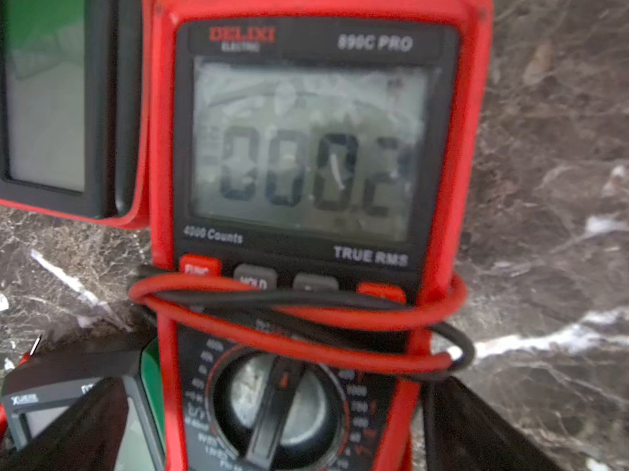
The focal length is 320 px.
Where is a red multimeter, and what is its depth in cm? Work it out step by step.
Location: (318, 90)
Edges: (151, 223), (456, 249)
Size in the image = sqrt((456 - 151)**2 + (249 - 223)**2) = 306 px
Real size ~ 7.5 cm
Distance from the camera = focal length * real size / size in the image = 320 * 7.5 / 306 = 7.8 cm
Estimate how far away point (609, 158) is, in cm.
10.7
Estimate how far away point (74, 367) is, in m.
0.139
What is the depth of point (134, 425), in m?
0.132
